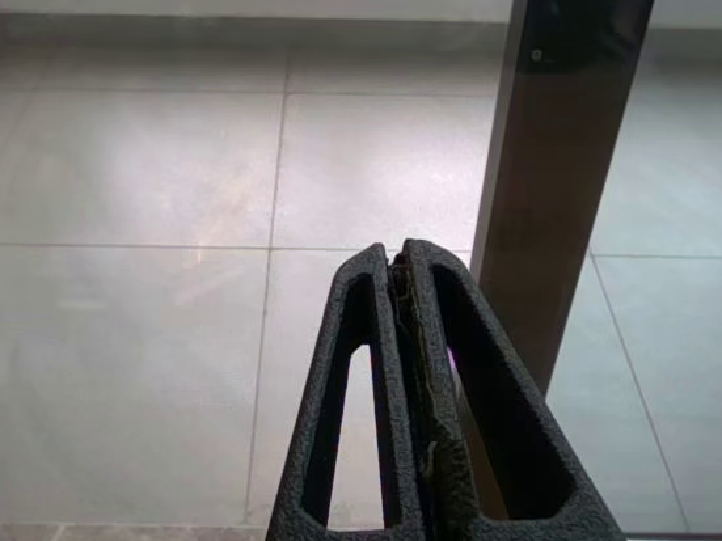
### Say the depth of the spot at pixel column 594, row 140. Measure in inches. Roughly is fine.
Maybe 24 in.

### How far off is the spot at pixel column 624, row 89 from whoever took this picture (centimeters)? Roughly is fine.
Depth: 58 cm.

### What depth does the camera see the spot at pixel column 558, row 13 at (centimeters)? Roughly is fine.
Roughly 55 cm.

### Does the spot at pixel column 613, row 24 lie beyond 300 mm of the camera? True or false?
true

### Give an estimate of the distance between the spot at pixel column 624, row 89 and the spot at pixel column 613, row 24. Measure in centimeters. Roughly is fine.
roughly 5 cm

